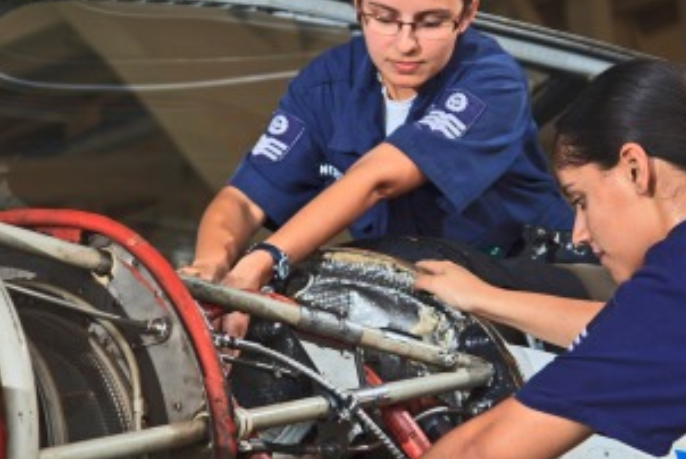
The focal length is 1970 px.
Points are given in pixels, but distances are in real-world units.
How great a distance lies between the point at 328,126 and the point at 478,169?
1.31 ft

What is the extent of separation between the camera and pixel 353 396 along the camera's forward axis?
3023 millimetres

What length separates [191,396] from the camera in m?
2.74

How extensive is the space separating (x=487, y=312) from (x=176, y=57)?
4.33ft

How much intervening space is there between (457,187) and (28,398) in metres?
1.39

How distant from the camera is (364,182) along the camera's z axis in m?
3.54

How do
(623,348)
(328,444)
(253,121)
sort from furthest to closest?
(253,121), (328,444), (623,348)

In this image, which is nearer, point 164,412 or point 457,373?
point 164,412

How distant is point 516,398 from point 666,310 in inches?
9.4

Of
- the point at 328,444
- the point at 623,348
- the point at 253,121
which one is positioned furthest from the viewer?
the point at 253,121

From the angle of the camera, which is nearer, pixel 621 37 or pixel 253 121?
pixel 253 121

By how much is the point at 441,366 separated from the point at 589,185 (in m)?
0.69

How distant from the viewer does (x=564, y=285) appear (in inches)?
144

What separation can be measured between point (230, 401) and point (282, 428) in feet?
1.08

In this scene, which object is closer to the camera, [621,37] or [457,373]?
[457,373]

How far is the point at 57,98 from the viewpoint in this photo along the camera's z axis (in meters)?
4.49

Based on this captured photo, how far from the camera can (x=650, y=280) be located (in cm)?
249

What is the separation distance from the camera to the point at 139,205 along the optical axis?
4.85 metres

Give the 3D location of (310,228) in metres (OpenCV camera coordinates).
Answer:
(-0.06, 0.00, 3.44)

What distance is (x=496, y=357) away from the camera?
3.40m

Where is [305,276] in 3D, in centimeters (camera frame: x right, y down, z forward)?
(-7, 8, 348)

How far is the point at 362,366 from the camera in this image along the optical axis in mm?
3257

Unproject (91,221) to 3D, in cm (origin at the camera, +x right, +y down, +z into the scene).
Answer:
(-37, -1, 291)
